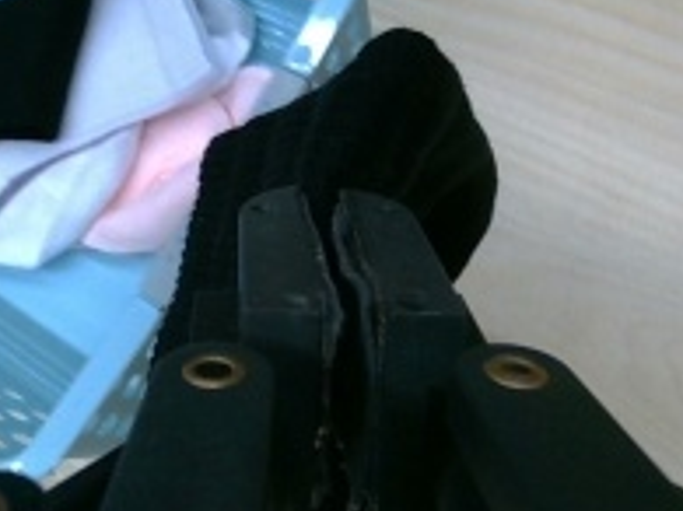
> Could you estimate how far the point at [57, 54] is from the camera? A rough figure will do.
0.29 m
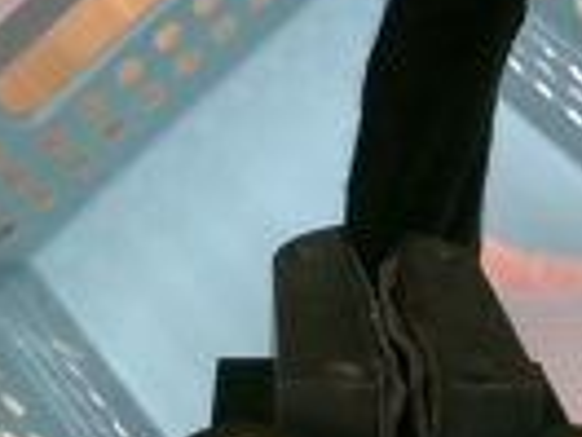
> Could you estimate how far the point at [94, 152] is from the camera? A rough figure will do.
0.29 m
